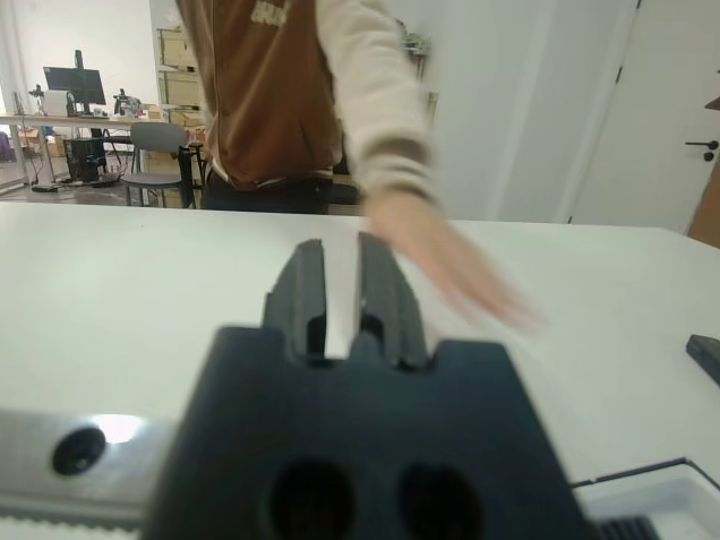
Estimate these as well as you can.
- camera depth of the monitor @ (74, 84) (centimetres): 288.1
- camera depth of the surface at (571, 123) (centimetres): 259.1
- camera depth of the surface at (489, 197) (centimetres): 277.9
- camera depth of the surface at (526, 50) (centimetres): 245.8
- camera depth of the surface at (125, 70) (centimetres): 293.7
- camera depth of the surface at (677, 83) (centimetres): 205.8
